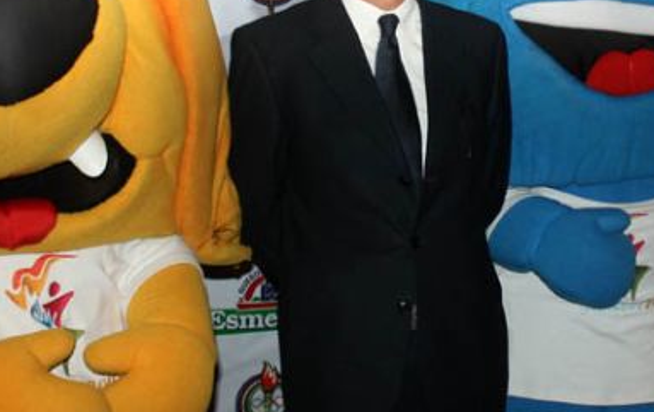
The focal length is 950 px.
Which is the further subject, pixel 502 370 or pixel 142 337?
pixel 502 370

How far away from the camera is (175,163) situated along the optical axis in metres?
1.84

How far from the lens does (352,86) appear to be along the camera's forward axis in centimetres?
190

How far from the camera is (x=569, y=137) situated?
2194mm

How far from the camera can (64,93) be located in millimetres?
1504

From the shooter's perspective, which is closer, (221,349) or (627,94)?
(627,94)

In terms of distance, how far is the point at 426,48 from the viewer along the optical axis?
1979 millimetres

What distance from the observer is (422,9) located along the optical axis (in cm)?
203

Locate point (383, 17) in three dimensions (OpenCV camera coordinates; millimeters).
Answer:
(116, -387, 1963)

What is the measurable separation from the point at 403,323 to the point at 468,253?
0.69 ft

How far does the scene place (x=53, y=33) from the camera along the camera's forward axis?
1.48 meters

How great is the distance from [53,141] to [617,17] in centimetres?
131

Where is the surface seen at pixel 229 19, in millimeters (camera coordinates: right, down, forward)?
(-278, -531, 2692)

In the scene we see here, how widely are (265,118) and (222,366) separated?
1098mm

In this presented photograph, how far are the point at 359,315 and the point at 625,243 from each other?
0.64 meters

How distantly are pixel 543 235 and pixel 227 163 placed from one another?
71 centimetres

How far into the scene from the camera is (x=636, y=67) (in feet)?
7.20

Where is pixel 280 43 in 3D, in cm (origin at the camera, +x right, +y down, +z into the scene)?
(-9, -33, 193)

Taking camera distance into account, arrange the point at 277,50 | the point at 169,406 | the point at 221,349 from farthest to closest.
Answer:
the point at 221,349 > the point at 277,50 > the point at 169,406

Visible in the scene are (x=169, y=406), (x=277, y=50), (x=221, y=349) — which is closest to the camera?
(x=169, y=406)

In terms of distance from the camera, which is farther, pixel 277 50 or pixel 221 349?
pixel 221 349

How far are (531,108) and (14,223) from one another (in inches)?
46.2

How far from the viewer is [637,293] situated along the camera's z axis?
2.25 m
